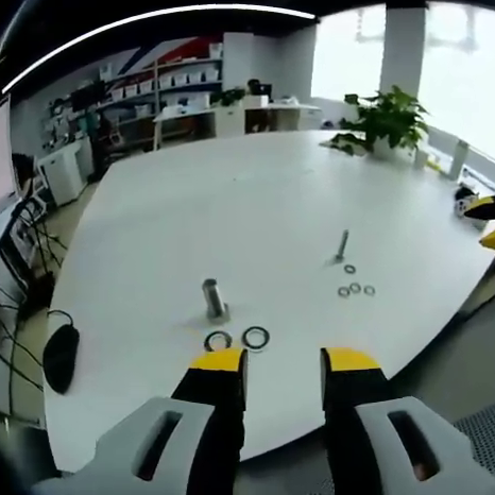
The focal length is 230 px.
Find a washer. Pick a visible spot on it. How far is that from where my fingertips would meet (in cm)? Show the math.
Where the fingertips would meet: pixel (276, 336), depth ≈ 12.4 cm
Washer: pixel (262, 330), depth ≈ 26.9 cm
Forward = object depth - fingertip depth = 26.9 - 12.4 = 14.5 cm
Right of the fingertips ≈ -2.0 cm
Down from the fingertips ≈ 5.1 cm
Total distance = sqrt(forward^2 + right^2 + down^2) = sqrt(14.5^2 + (-2.0)^2 + 5.1^2) = 15.5 cm
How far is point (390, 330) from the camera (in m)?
0.27
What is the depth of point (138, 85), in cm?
300.3
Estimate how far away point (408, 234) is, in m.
0.45
